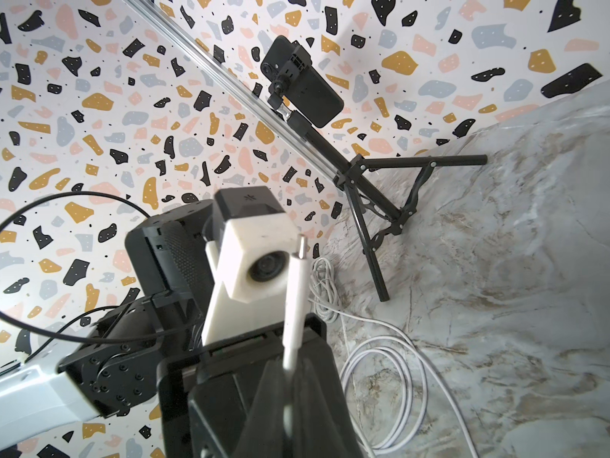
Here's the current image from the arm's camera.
camera to the point at (194,263) distance pls
(in mm) -> 182 millimeters
How far are the point at (509,155) and the point at (97,72) from each other, in mm? -> 864 millimeters
how far is it the point at (116,60) to the point at (116,270)
(in mm) -> 479 millimeters
Depth estimate for the point at (97,72), please. (in mm) -> 585 millimeters
How far is the point at (116,60) from where the picture was taken, in mm? -> 602 millimeters
